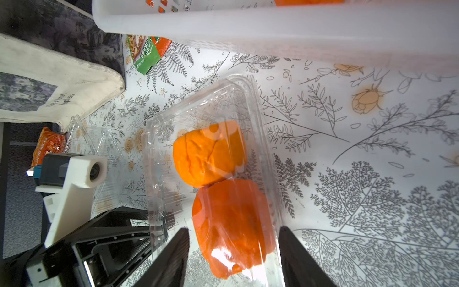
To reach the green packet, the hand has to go left.
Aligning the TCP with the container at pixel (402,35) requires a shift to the right.
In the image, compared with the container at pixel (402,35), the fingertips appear lower.
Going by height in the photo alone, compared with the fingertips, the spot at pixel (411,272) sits lower.
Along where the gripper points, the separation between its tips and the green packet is 254 mm.
